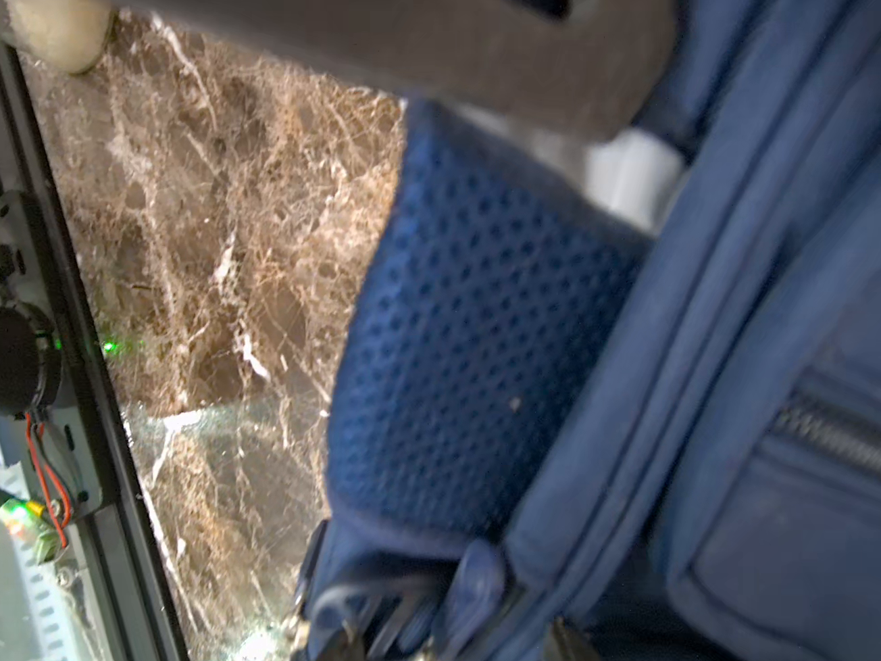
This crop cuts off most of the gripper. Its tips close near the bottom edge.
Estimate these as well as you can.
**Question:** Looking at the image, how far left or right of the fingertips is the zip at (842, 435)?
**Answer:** For the zip at (842, 435): 2.6 in to the right.

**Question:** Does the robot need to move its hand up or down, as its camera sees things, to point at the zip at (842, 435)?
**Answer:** Go up to aim at the zip at (842, 435).

